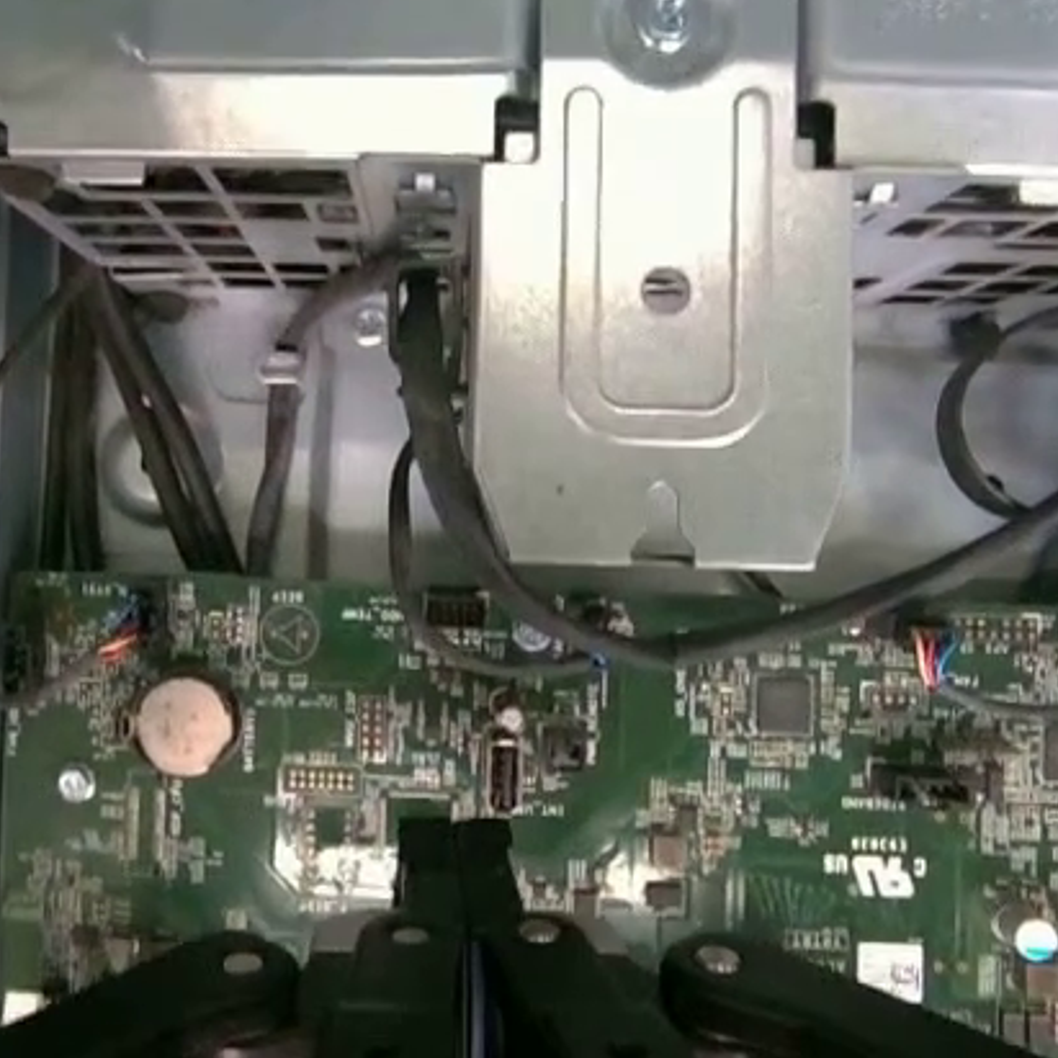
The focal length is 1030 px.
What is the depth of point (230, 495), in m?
0.232
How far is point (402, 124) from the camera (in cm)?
13.7
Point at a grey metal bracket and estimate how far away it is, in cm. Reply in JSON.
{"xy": [665, 261], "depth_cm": 13.2}
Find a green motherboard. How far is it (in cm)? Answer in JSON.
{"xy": [791, 796], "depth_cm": 20.8}
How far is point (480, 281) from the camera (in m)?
0.133
